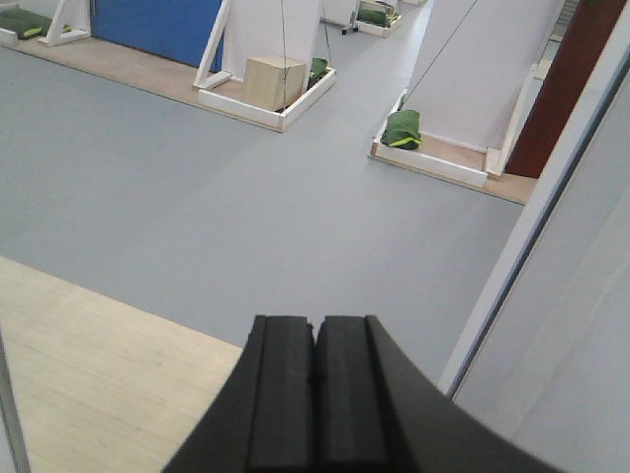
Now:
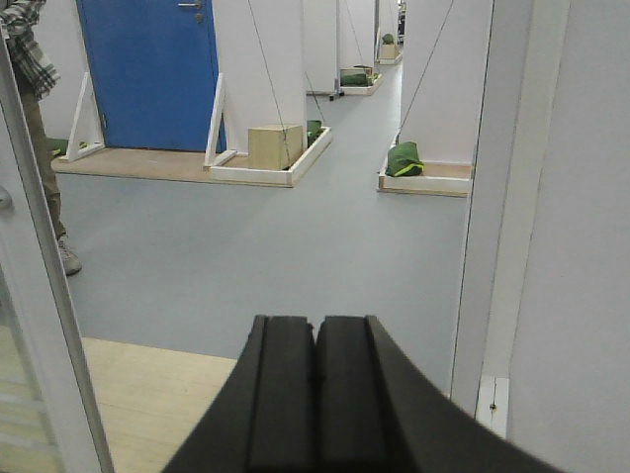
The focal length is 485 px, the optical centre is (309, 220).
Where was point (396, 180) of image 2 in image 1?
[389, 150]
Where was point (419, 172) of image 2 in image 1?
[415, 148]
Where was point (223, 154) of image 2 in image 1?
[216, 76]
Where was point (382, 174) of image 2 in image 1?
[377, 140]
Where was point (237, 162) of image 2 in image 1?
[230, 88]
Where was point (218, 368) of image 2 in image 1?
[163, 332]
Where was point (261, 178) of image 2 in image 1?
[251, 115]
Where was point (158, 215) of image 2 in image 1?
[134, 134]
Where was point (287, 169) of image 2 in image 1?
[280, 112]
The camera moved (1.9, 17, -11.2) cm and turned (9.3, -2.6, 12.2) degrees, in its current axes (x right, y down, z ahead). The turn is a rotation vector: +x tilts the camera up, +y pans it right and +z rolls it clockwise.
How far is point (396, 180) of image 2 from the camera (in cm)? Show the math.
Same point in image 1: (389, 150)
Lens distortion: small
Without the rotation = (389, 150) rotated by (-9.3, 2.6, -12.2) degrees = (402, 211)
Parallax in y = 211 - 180 = 31 px
Pixels from centre = 211 - 220 = -9 px
Depth = (focal length · move down - pixels from centre · move ahead) / parallax = (485 · 17 - (-9) · (-11.2)) / 31 = (8245 - 100.8) / 31 = 8144.2 / 31 = 262.7 cm
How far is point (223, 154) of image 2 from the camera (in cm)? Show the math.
Same point in image 1: (216, 76)
Lens distortion: small
Without the rotation = (216, 76) rotated by (-9.3, 2.6, -12.2) degrees = (222, 178)
Parallax in y = 178 - 154 = 24 px
Pixels from centre = 178 - 220 = -42 px
Depth = (focal length · move down - pixels from centre · move ahead) / parallax = (485 · 17 - (-42) · (-11.2)) / 24 = (8245 - 470.4) / 24 = 7774.6 / 24 = 323.9 cm
